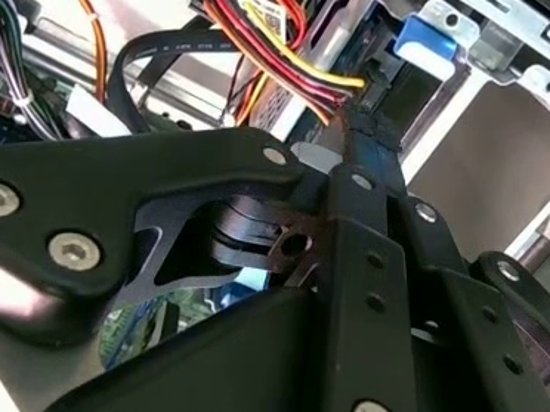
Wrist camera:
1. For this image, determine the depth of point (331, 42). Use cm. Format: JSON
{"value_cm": 17}
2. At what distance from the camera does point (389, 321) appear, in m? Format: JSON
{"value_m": 0.08}
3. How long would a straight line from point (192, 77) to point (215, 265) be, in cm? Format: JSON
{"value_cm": 23}
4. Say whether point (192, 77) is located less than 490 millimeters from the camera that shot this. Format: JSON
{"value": true}
